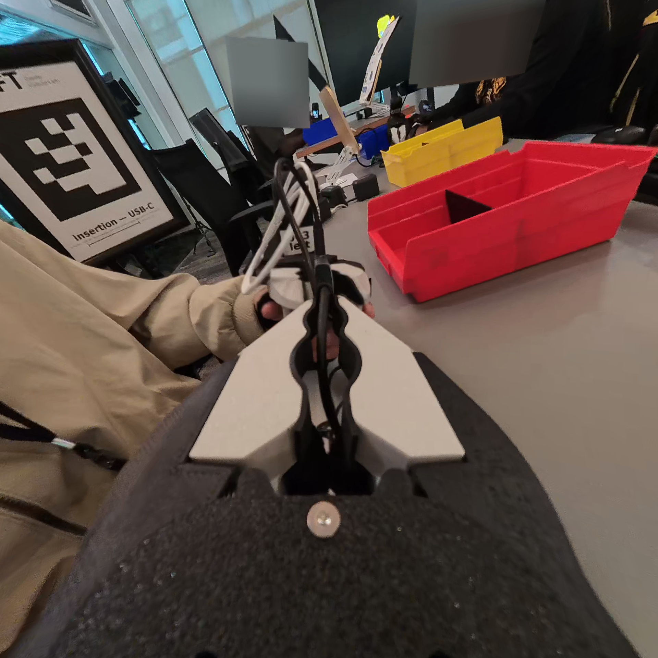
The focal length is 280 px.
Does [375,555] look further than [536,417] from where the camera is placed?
No

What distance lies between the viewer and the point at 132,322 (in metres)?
0.394

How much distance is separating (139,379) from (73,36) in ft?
16.667

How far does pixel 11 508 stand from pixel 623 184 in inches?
26.41

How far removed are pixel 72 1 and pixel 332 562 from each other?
18.482 feet

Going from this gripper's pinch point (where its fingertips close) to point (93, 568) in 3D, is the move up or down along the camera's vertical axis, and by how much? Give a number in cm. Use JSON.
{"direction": "down", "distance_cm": 5.6}

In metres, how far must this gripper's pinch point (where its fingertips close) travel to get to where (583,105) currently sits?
1.385

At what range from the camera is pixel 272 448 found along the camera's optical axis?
0.067m

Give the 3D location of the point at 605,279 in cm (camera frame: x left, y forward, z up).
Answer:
(-32.1, 32.0, 5.8)

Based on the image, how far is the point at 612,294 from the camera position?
30.1cm

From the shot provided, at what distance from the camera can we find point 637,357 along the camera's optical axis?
0.242 meters

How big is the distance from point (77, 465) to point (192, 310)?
206mm

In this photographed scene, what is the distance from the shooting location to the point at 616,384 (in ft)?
0.759

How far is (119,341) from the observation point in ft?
1.084

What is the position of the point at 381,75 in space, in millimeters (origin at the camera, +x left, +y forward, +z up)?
(-574, 3014, 2767)

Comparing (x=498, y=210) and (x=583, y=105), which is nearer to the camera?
(x=498, y=210)

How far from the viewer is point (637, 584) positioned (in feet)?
0.497

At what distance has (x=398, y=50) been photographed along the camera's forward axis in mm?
2897

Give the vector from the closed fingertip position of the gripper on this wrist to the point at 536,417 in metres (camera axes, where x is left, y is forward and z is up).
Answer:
(-0.175, 0.080, -0.090)

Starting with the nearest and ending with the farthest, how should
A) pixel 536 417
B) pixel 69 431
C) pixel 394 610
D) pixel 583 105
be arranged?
pixel 394 610 < pixel 536 417 < pixel 69 431 < pixel 583 105

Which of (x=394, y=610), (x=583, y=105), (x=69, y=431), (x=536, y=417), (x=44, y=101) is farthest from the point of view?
(x=583, y=105)

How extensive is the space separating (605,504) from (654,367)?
0.440ft

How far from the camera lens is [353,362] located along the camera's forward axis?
0.098 metres

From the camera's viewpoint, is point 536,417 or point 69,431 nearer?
point 536,417

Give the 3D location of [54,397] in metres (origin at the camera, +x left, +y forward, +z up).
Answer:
(0.257, 0.258, -0.064)

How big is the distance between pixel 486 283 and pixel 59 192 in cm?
70.9

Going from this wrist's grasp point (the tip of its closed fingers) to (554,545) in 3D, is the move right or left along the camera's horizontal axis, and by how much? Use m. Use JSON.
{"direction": "right", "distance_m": 0.041}
